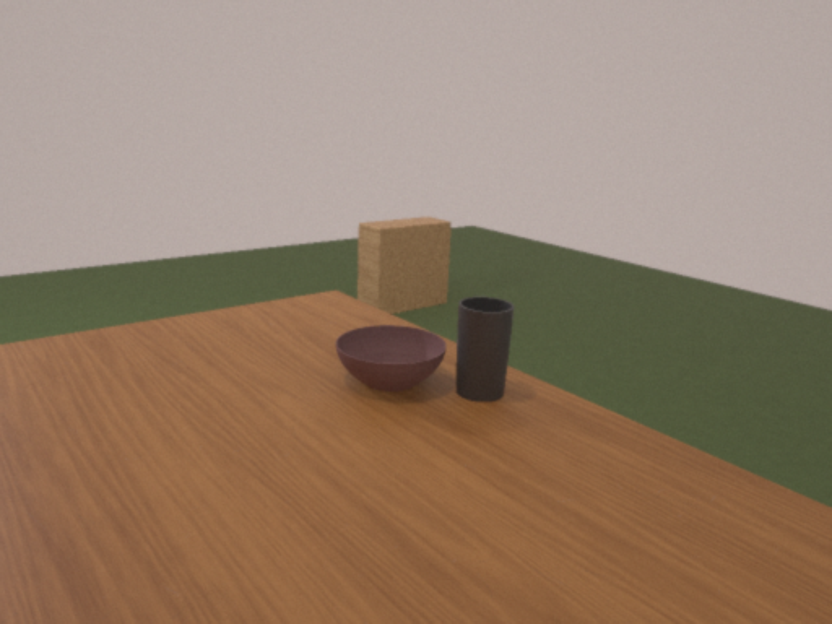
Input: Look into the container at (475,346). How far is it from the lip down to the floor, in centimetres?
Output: 10.5
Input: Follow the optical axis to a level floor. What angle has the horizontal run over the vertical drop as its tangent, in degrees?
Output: 72
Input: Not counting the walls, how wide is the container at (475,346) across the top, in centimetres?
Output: 5.7
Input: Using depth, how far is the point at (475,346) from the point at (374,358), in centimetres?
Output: 15.9
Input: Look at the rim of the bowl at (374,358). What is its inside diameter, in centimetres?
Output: 13.0
